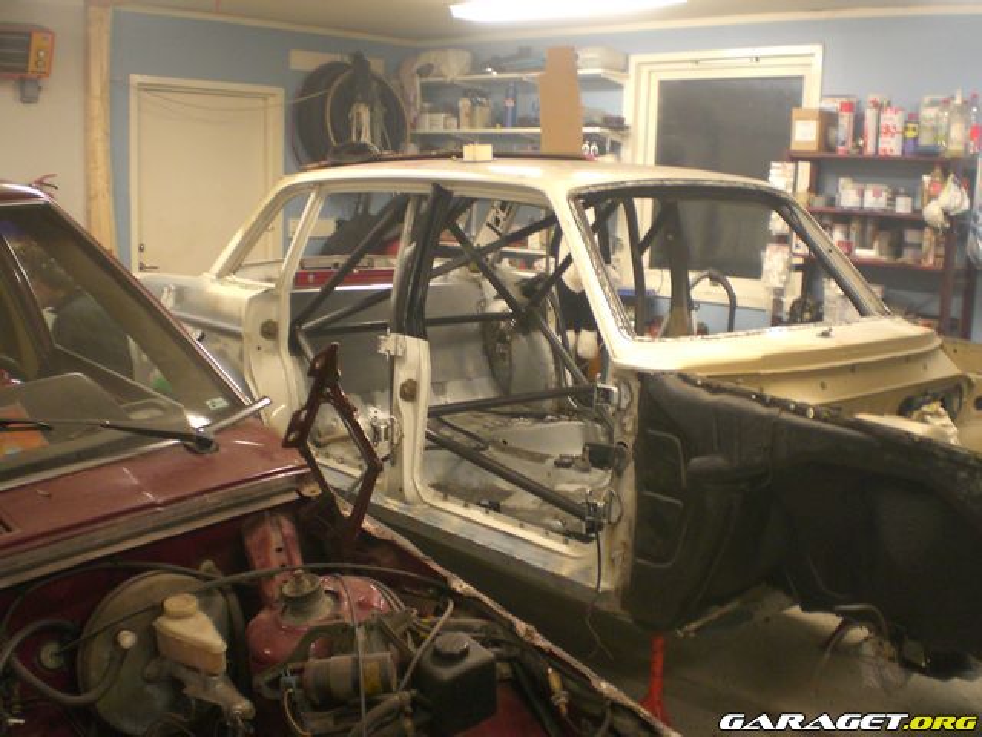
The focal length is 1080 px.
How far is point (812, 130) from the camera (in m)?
5.072
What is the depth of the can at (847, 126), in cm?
498.7
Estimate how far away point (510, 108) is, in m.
6.632
